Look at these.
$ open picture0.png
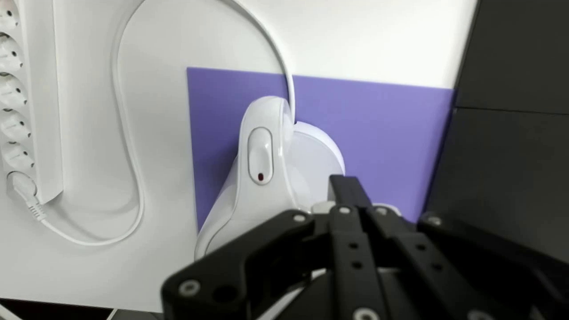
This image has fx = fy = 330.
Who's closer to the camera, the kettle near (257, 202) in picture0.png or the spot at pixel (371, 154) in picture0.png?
the kettle near (257, 202) in picture0.png

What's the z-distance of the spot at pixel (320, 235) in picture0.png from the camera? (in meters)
0.122 meters

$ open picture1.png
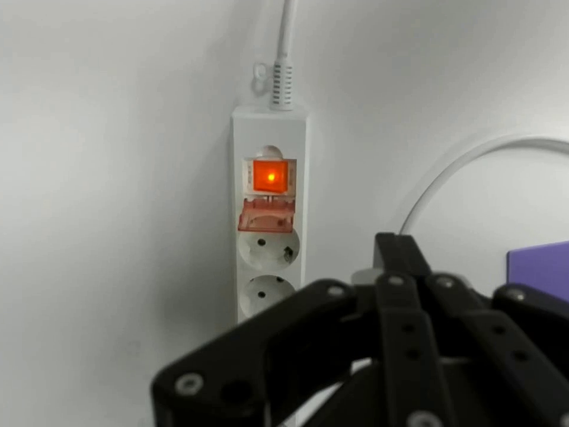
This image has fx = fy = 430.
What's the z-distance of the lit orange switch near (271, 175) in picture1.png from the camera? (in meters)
0.279 meters

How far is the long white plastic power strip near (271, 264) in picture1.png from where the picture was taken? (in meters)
0.303 meters

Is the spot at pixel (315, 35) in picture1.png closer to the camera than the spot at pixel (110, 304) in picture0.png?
yes

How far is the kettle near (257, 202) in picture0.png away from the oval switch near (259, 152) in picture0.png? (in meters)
0.034 meters

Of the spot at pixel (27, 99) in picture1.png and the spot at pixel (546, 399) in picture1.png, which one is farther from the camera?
the spot at pixel (27, 99) in picture1.png

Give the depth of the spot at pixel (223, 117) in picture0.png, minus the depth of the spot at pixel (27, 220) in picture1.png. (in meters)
0.051 meters

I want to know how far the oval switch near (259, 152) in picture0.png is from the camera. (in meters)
0.217 meters

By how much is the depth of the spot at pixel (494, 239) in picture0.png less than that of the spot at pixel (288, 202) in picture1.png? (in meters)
0.172 meters

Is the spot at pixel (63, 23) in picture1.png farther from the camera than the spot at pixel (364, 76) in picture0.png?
no

